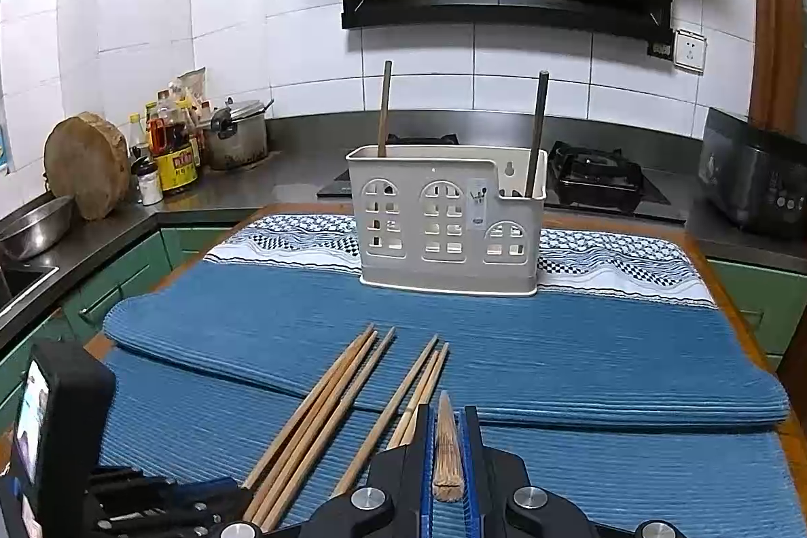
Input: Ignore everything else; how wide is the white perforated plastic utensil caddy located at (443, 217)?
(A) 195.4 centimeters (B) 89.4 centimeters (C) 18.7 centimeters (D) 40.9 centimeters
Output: C
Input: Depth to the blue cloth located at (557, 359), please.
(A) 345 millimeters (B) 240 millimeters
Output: A
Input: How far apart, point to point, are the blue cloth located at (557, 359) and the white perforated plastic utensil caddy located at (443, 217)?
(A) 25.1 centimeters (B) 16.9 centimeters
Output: B
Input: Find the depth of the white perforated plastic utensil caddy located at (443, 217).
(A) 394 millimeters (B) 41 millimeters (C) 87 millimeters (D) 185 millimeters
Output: A
